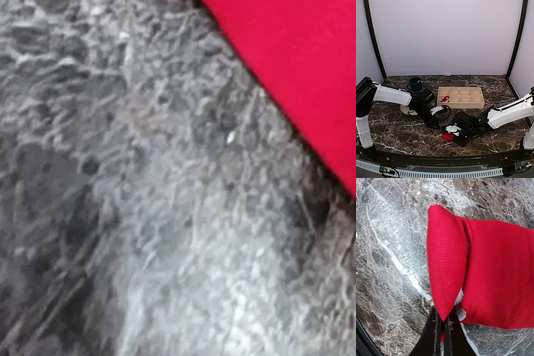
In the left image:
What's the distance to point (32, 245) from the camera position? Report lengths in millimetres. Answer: Roughly 91 millimetres.
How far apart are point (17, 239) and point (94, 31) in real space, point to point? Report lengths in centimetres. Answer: Straight line: 4.0 centimetres.
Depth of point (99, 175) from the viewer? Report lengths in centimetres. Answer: The camera is 9.5 centimetres from point (99, 175).
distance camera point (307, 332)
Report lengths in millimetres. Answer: Point (307, 332) sits about 105 millimetres away.
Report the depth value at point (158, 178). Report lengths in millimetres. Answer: The camera is 98 millimetres from point (158, 178).
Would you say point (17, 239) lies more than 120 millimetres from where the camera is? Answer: No.
